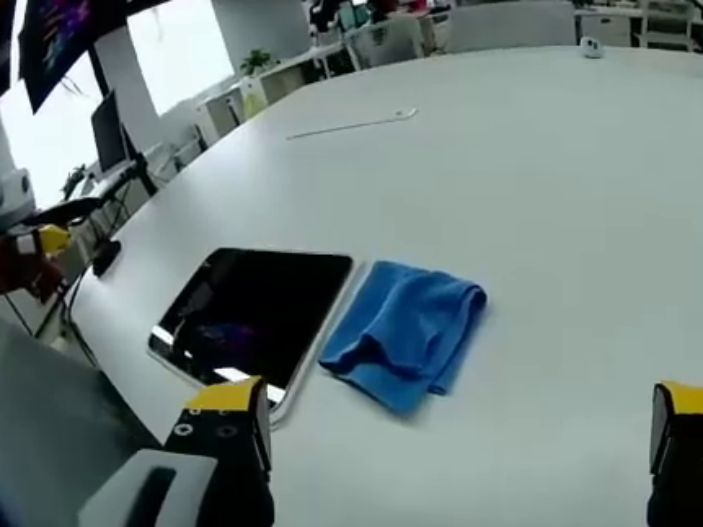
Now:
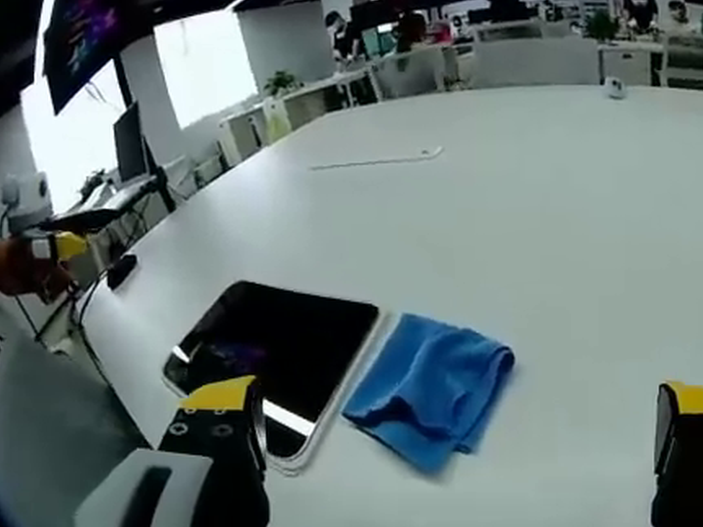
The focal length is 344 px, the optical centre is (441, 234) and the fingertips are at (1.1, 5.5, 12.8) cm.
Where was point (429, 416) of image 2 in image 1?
[400, 355]
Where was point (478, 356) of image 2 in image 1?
[450, 296]
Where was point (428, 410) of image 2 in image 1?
[398, 349]
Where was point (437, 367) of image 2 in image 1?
[410, 309]
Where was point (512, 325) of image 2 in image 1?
[489, 272]
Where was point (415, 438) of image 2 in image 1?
[387, 378]
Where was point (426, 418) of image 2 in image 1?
[396, 357]
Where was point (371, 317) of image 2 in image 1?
[345, 268]
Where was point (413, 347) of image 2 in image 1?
[384, 290]
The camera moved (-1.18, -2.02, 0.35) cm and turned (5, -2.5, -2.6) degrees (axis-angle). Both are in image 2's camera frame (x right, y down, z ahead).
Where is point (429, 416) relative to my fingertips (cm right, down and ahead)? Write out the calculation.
In image 1: (400, 355)
Lens distortion: too large to triangulate
Estimated depth ≈ 18.9 cm
Right of the camera ≈ -0.7 cm
Down from the camera ≈ 11.2 cm
From the fingertips = (right, down, depth) - fingertips = (-0.7, 11.2, 18.9) - (1.1, 5.5, 12.8) = (-1.8, 5.7, 6.1) cm
Is that point where the fingertips would close? no
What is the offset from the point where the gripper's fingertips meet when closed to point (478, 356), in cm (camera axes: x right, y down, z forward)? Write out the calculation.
In image 1: (450, 296)
Lens distortion: too large to triangulate
Estimated depth ≈ 22.6 cm
Right of the camera ≈ 2.6 cm
Down from the camera ≈ 8.5 cm
From the fingertips = (right, down, depth) - fingertips = (2.6, 8.5, 22.6) - (1.1, 5.5, 12.8) = (1.5, 3.0, 9.8) cm
Is that point where the fingertips would close? no
